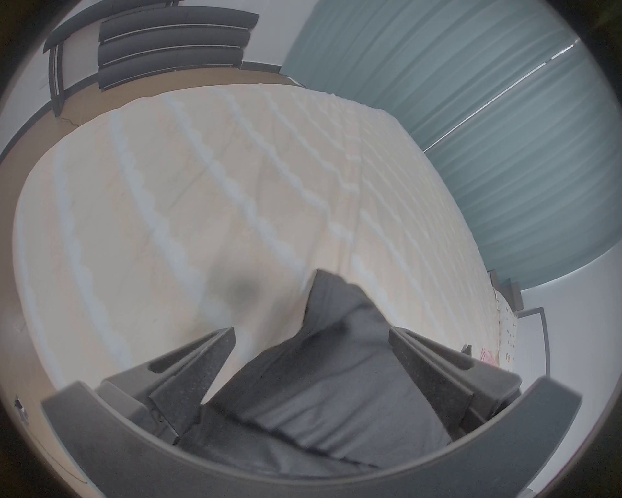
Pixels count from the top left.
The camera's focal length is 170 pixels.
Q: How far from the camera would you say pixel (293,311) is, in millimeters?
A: about 143 mm
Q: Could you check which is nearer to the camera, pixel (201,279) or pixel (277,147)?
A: pixel (201,279)
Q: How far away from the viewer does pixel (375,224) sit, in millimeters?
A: about 251 mm
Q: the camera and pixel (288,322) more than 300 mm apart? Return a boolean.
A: false
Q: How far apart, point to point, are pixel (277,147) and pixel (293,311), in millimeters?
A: about 208 mm
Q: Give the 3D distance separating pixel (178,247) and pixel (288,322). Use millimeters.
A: about 110 mm
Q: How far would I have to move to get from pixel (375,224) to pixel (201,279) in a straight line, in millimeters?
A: about 238 mm
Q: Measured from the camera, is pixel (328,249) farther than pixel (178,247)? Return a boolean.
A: true
